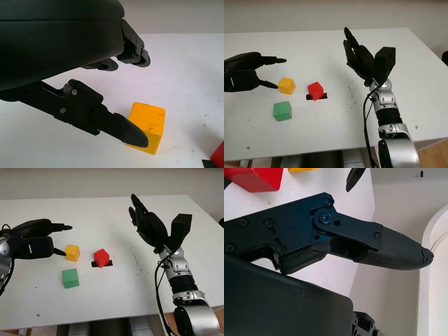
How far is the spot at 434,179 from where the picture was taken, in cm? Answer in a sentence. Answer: I'd estimate 109.8 cm.
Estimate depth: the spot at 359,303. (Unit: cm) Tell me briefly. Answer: 72.2 cm or so.
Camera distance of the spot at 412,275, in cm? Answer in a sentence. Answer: The spot at 412,275 sits about 74.0 cm away.
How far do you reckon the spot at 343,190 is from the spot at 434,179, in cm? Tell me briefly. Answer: About 79.3 cm.
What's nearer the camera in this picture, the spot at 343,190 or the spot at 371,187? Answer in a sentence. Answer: The spot at 343,190 is closer to the camera.
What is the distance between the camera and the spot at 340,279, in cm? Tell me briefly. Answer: 64.0 cm from the camera.
